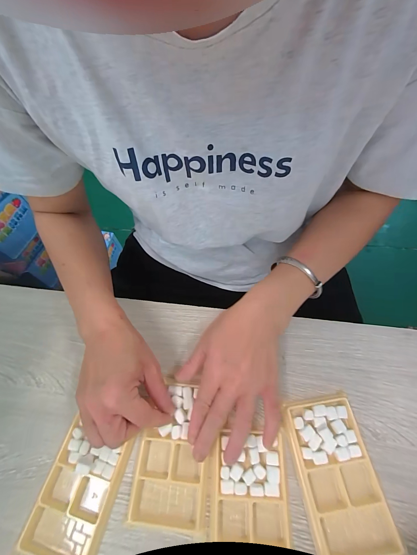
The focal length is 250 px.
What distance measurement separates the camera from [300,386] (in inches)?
11.77

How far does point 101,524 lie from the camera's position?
0.244 meters

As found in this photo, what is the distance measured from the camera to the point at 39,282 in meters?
0.562

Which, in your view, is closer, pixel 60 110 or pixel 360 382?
pixel 60 110

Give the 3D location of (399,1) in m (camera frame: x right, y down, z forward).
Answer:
(0.099, -0.142, 0.129)

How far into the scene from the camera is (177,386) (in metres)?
0.293

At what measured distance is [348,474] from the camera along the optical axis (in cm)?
25.4

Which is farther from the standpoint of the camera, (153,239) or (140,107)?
(153,239)

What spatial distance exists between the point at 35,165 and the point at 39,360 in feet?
0.778

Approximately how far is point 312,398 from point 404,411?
0.101 meters

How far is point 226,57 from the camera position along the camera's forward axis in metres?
0.156

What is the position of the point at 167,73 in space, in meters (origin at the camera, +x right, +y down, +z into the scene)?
(-0.027, -0.135, 0.166)

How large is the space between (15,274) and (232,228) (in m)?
0.498

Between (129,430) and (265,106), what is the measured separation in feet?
0.990

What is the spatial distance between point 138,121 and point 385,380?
37.1 cm

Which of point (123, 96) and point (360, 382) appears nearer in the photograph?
point (123, 96)

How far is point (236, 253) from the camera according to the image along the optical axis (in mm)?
339

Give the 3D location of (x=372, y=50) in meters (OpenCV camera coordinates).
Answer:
(0.095, -0.131, 0.145)

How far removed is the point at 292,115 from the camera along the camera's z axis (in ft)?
0.571

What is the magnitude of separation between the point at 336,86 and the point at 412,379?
0.321 meters

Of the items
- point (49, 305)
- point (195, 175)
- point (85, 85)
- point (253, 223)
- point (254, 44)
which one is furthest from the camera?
point (49, 305)

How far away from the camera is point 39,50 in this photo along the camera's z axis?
165mm

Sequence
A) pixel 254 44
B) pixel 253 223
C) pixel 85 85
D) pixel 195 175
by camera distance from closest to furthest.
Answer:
pixel 254 44, pixel 85 85, pixel 195 175, pixel 253 223
